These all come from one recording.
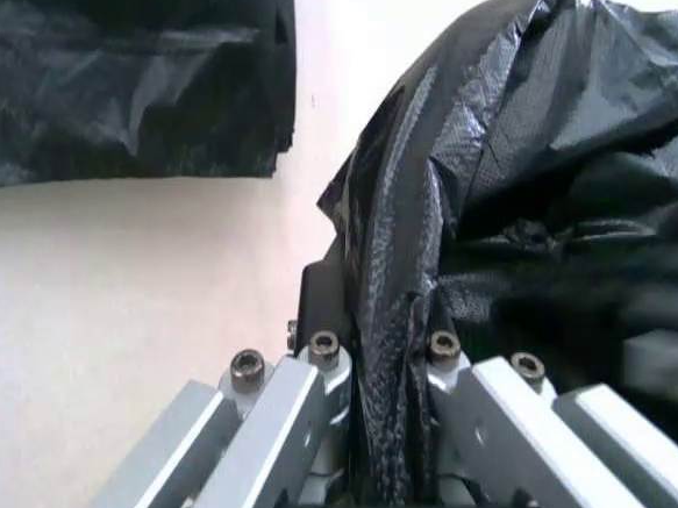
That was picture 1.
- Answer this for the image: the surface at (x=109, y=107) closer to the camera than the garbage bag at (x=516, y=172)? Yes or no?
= no
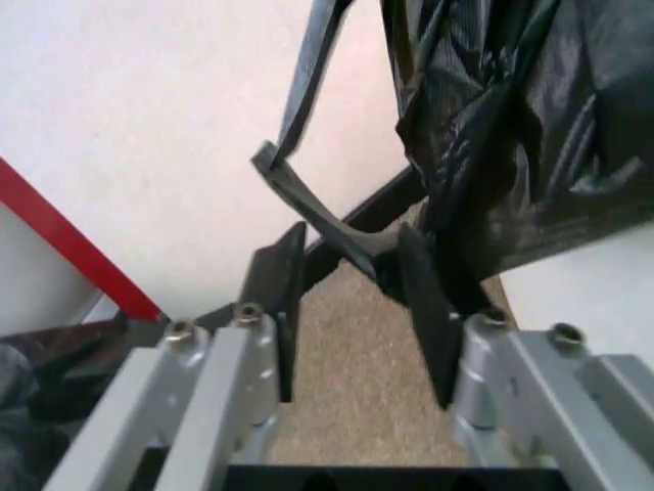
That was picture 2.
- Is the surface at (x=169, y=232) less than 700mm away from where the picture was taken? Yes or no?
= yes
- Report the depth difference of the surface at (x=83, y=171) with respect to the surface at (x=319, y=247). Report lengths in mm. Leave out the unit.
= -109
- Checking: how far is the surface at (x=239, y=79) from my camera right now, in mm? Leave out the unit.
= 391
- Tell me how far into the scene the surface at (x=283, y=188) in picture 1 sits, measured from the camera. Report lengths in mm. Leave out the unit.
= 448
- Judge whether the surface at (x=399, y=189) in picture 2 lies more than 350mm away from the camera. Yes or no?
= yes
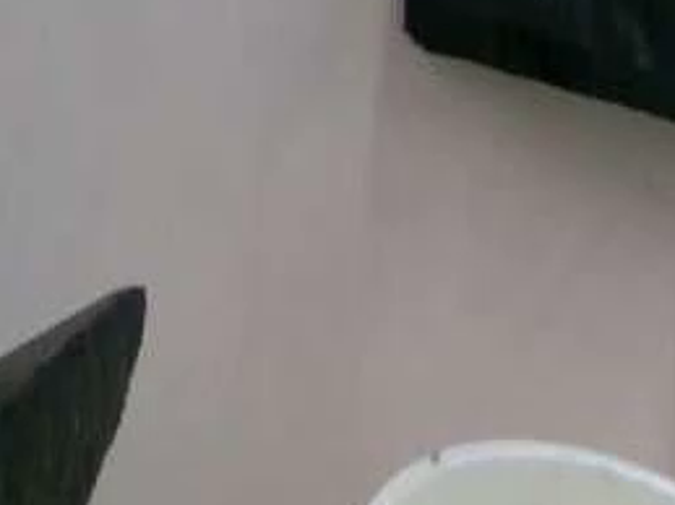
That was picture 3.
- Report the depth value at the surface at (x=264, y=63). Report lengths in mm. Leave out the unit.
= 523
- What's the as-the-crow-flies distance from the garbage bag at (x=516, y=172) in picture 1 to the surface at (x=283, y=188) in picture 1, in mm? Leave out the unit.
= 341
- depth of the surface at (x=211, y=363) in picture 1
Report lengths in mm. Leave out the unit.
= 434
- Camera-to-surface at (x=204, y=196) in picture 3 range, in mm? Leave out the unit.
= 542
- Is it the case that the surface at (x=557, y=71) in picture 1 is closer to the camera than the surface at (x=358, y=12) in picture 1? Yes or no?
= yes
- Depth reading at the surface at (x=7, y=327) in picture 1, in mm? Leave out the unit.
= 310
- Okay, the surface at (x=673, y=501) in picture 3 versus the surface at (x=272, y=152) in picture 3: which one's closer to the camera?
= surface at (x=673, y=501) in picture 3
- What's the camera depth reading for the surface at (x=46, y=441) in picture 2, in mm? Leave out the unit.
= 383
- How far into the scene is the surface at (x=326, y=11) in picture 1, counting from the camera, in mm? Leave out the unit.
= 433
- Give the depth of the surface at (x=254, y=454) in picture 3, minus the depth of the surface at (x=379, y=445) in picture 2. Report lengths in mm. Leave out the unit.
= 229
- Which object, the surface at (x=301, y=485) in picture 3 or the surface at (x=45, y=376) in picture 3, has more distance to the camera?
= surface at (x=301, y=485) in picture 3
